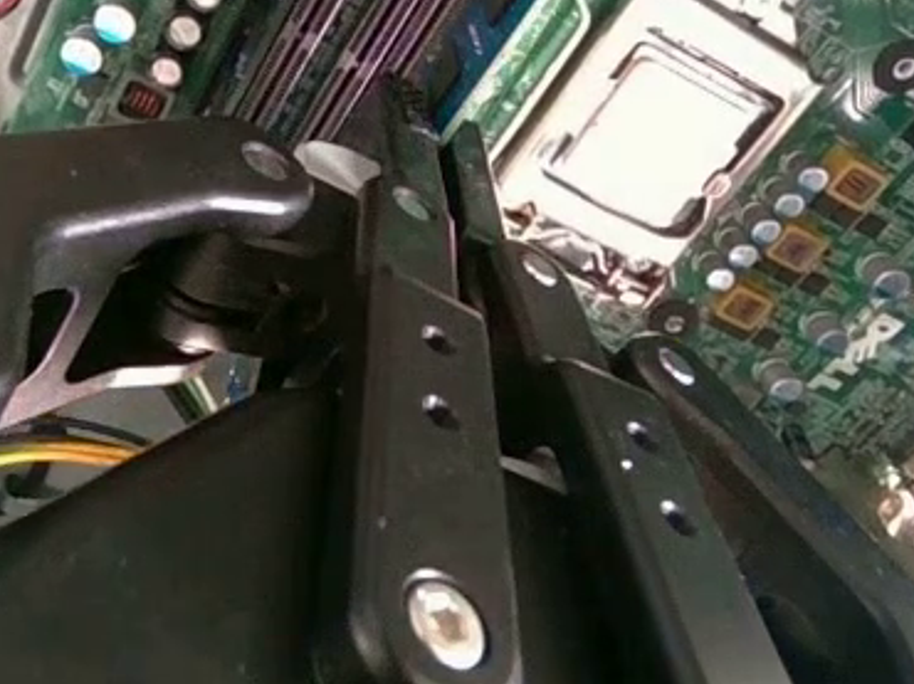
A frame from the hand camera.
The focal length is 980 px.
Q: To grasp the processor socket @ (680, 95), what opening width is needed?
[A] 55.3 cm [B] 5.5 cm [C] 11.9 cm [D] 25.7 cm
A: B
